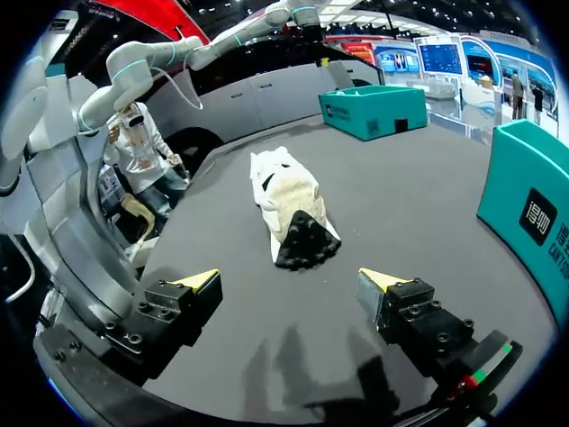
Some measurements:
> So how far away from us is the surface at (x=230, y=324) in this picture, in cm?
Somewhere near 19.5 centimeters.
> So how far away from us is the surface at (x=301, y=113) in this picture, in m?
I'd estimate 2.445 meters.
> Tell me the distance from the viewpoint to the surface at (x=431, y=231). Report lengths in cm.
Looks like 20.8 centimeters.
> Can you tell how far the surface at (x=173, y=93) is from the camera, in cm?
The depth is 196.4 centimeters.
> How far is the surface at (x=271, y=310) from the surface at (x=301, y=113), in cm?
That's roughly 272.3 centimeters.
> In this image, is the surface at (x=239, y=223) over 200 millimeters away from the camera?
yes
